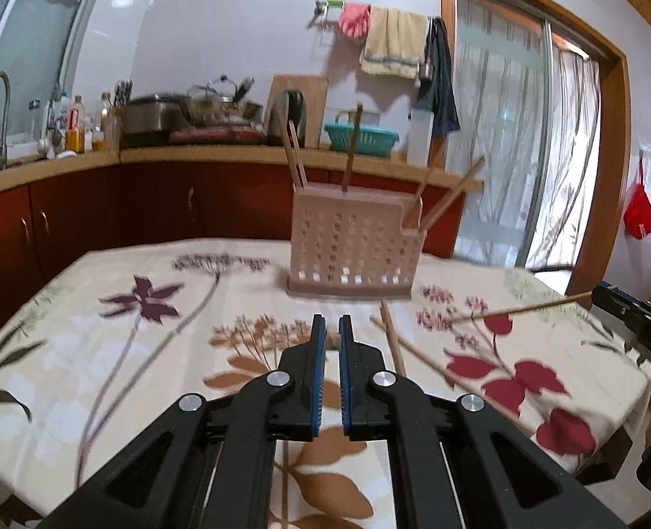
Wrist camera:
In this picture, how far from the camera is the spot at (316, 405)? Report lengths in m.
Around 0.070m.
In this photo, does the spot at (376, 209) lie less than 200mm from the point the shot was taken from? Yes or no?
No.
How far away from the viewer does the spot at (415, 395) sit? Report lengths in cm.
Around 6.7cm.
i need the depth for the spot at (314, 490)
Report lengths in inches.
Around 5.6in.
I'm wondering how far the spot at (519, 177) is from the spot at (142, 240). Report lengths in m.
Around 1.910m.
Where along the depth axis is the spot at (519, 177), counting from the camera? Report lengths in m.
Around 1.333m.
